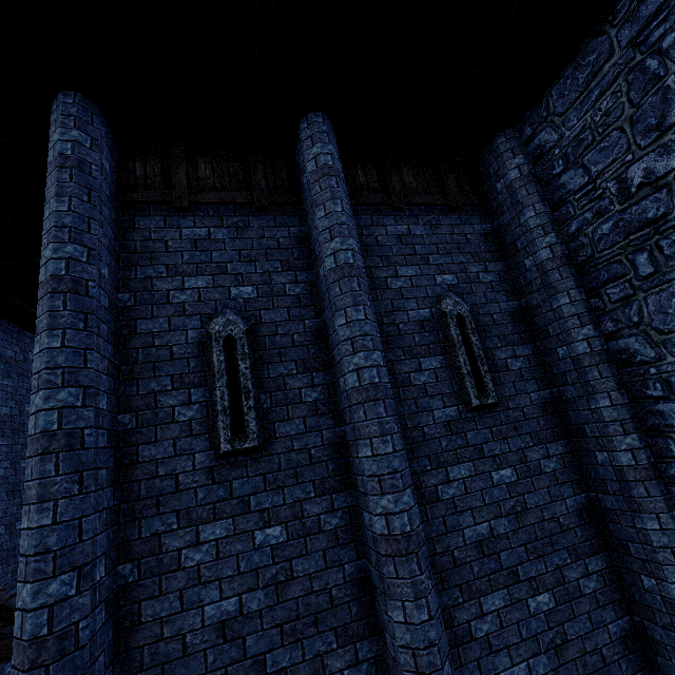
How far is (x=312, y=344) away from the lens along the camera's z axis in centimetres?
459

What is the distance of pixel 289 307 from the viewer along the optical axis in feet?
15.4

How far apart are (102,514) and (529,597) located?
4.98m

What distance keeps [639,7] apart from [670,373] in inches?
171

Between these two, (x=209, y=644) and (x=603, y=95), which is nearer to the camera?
(x=209, y=644)

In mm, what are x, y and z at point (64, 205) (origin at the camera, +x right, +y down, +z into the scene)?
(-2879, -1398, 3564)

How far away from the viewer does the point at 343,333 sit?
398 centimetres

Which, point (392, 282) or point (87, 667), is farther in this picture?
point (392, 282)

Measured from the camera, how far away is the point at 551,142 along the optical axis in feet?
17.1

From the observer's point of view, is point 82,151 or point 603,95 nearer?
point 82,151

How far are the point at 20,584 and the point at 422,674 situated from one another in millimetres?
3450

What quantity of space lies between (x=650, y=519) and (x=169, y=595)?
18.4ft

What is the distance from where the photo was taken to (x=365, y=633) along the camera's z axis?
12.1 feet

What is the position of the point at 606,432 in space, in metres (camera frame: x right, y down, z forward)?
(3.61, 1.28, 4.52)

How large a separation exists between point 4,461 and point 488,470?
36.2 ft

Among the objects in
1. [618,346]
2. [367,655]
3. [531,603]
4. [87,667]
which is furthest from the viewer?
[618,346]

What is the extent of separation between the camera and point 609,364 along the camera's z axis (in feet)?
15.1

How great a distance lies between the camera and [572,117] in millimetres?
4867

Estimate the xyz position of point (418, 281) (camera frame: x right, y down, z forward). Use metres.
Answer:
(1.27, -0.89, 5.32)

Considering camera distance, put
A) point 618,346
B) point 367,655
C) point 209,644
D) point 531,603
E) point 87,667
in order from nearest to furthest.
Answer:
point 87,667, point 209,644, point 367,655, point 531,603, point 618,346

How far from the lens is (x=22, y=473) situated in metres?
8.95

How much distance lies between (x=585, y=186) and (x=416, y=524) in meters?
5.06

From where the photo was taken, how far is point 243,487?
3.86 m
